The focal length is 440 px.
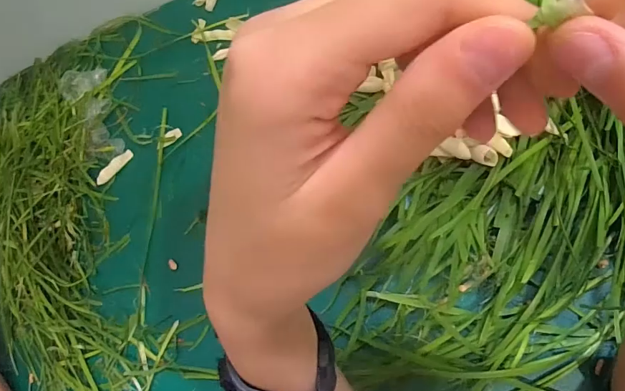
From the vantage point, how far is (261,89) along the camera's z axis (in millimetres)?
89

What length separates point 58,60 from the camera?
1.977 feet

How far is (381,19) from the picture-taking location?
8.4cm

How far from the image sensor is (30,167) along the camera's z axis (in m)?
0.476

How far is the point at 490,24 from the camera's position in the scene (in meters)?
0.079

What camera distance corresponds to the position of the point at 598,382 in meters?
0.276

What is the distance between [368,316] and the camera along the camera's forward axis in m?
0.353

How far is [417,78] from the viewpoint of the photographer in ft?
0.286
